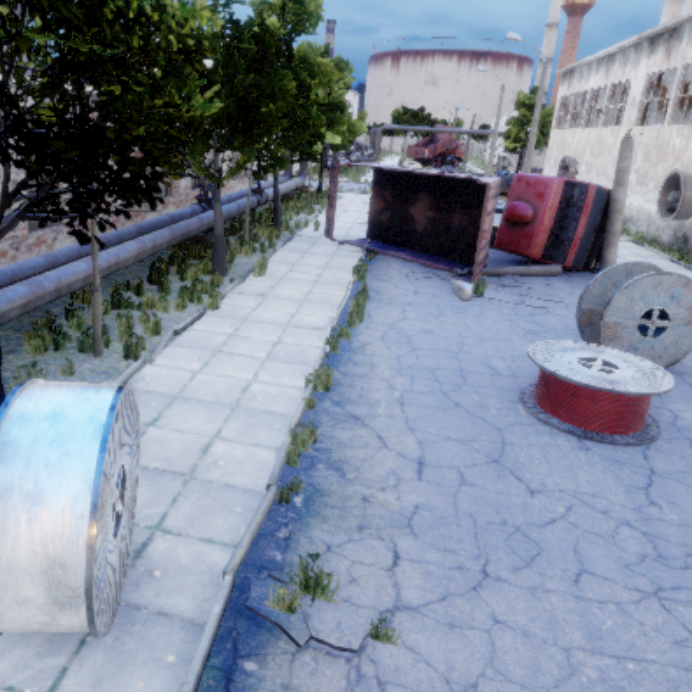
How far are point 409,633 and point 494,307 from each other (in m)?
11.4

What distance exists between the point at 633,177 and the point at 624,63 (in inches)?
319

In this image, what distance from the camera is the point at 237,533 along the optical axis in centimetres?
630

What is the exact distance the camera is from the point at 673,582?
21.9 ft

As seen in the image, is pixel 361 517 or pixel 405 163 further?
pixel 405 163

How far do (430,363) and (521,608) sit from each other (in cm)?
598

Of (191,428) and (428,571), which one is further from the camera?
(191,428)

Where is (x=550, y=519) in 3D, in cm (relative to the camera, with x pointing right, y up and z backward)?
(237, -202, -737)

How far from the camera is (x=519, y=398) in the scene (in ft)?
34.0

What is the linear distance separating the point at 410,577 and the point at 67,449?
12.3 ft

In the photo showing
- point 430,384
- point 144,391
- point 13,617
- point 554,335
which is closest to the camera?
point 13,617

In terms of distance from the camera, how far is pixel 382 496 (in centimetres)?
730

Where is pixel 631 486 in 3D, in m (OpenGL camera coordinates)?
(3.69, -1.80, -8.31)

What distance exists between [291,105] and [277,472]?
11432 mm

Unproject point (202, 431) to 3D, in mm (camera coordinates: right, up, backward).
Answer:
(-2125, -1230, -8103)

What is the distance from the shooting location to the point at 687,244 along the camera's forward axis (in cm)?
2497

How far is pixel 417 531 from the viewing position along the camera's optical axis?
6793 millimetres

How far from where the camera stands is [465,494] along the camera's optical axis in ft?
24.9

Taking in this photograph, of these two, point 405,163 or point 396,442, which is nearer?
point 396,442

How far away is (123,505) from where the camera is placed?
5205 millimetres

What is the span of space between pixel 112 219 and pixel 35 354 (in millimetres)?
9947

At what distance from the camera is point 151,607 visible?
5234 millimetres

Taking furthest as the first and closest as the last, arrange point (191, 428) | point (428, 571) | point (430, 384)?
point (430, 384), point (191, 428), point (428, 571)
